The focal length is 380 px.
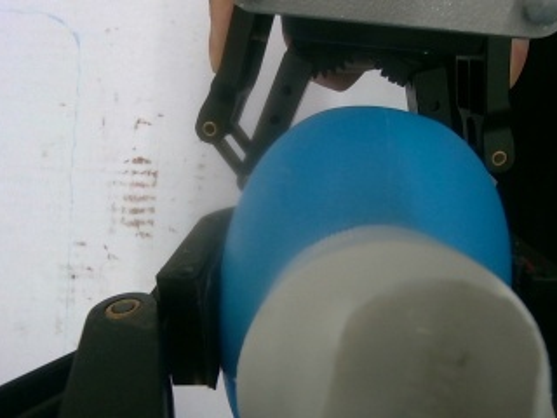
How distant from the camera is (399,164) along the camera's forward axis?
0.215ft

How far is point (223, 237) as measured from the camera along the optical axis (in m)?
0.093

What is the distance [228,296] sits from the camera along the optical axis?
0.079m

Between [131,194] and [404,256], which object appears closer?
[404,256]

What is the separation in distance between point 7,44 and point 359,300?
1.378ft

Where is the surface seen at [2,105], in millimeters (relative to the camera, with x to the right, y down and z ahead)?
(-246, -93, 355)

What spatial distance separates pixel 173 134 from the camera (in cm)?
34.4

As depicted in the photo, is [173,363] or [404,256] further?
[173,363]

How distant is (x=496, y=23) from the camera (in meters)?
0.098

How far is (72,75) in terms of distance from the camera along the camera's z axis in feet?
1.140

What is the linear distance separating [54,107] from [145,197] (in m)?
0.113

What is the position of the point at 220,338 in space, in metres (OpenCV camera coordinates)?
(-0.012, 0.028, 0.082)

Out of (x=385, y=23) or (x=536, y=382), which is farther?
(x=385, y=23)

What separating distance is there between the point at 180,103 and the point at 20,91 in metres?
0.144

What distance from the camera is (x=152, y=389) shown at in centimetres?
5.4

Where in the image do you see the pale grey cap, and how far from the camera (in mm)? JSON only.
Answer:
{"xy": [390, 340], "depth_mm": 49}

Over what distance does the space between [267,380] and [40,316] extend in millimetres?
392

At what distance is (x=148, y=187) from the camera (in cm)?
35.0
